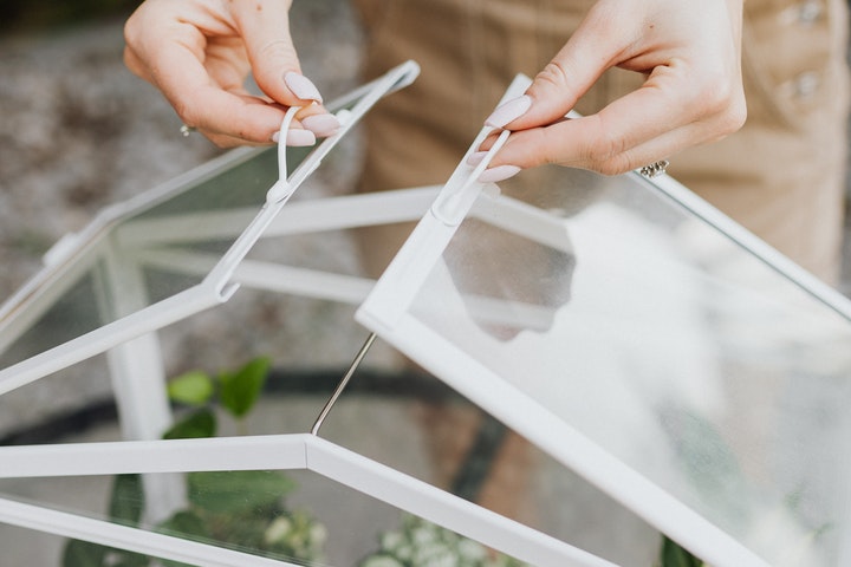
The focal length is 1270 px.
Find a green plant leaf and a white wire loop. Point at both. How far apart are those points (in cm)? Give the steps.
Green plant leaf: at (238, 490), depth ≈ 53.4 cm
White wire loop: at (281, 160), depth ≈ 52.2 cm
Gap in the image plane ≈ 13.9 cm
Depth gap = 53.4 − 52.2 = 1.2 cm
Distance = √(gap in the image plane² + depth gap²) = √(13.9² + 1.2²) = 14.0 cm
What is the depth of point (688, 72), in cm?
53.9
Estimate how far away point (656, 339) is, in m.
0.513
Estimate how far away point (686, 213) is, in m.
0.583
